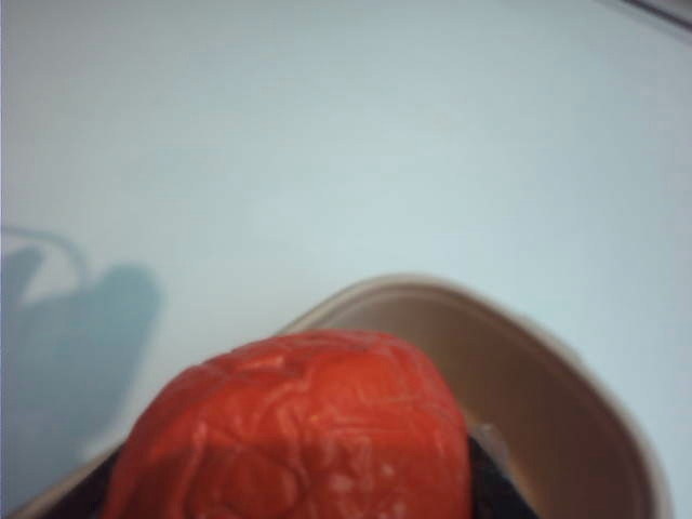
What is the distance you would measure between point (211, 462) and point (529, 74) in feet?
1.14

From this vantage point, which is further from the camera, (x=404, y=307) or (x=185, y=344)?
(x=185, y=344)

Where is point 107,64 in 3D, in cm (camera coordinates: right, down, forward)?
(-18.8, -14.9, 37.9)

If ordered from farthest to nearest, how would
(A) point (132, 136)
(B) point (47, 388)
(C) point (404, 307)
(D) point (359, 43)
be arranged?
(D) point (359, 43), (A) point (132, 136), (B) point (47, 388), (C) point (404, 307)

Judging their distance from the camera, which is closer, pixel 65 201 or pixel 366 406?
pixel 366 406

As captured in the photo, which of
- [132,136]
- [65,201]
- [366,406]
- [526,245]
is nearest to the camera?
[366,406]

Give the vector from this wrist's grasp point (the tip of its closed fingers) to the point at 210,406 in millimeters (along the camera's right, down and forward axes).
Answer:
(-14, -13, -15)

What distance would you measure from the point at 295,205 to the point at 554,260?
136mm

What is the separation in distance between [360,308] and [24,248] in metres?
0.19

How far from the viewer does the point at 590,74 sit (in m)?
0.34

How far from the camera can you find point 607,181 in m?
0.27

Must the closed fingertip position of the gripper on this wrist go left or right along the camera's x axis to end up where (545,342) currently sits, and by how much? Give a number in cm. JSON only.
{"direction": "right", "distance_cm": 6.9}

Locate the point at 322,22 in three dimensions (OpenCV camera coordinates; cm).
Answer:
(-2.5, -19.6, 41.1)

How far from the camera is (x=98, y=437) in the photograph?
0.628ft

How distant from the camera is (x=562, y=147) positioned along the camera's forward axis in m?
0.29

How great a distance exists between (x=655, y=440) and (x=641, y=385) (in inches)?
0.87

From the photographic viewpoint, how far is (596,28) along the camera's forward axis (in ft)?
1.25

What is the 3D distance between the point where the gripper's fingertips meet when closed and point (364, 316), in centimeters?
9.2

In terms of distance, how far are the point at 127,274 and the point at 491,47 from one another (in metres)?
0.30

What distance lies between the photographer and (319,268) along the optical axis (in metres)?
0.24

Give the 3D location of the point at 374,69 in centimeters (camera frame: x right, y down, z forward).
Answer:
(1.6, -13.7, 35.9)

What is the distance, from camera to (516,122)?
0.31m

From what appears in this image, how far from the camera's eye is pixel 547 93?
0.33 m

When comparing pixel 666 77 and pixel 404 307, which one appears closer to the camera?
pixel 404 307

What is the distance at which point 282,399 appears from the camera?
3.18 inches

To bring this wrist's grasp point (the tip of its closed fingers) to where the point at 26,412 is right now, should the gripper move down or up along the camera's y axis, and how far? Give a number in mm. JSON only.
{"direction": "down", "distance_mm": 25}

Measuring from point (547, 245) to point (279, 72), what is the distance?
0.23 metres
